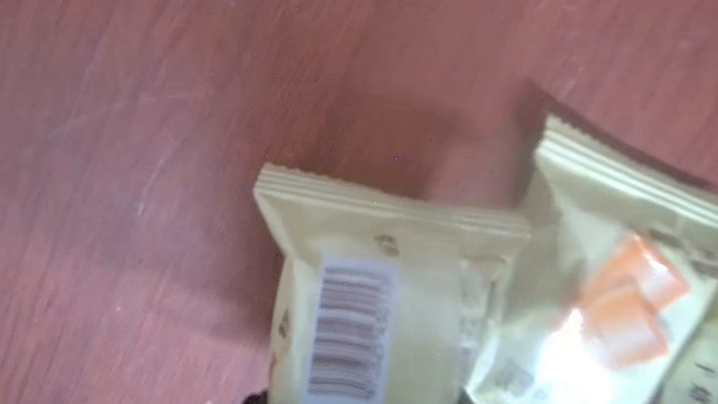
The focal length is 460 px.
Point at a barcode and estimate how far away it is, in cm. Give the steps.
Position in the image: (357, 285)
Endpoints: (312, 335), (389, 347)
Size in the image = √((389 - 312)² + (347 - 335)²) = 78 px
True size ≈ 1.2 cm
Distance = focal length · true size / size in the image = 460 · 1.2 / 78 = 7.1 cm
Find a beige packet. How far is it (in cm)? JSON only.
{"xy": [394, 267], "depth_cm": 7.3}
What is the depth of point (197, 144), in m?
0.11
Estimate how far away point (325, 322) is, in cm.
7.1
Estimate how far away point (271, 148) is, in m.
0.11
